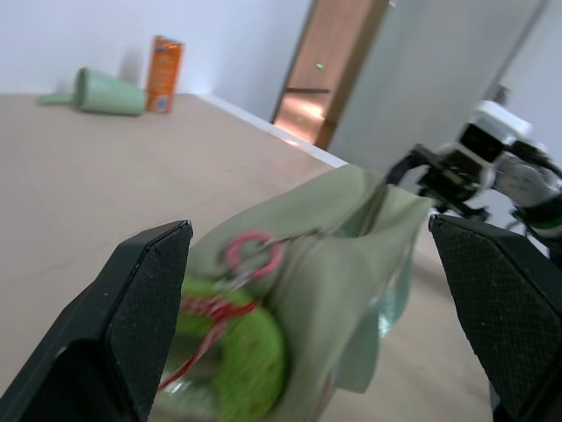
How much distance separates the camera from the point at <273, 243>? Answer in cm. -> 16.8 centimeters
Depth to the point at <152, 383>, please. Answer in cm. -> 7.2 centimeters
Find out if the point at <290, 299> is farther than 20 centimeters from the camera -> No
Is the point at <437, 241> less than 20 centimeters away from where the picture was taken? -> Yes
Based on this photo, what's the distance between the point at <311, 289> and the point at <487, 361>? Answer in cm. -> 8.2 centimeters
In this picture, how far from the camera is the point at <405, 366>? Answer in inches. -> 13.5 inches
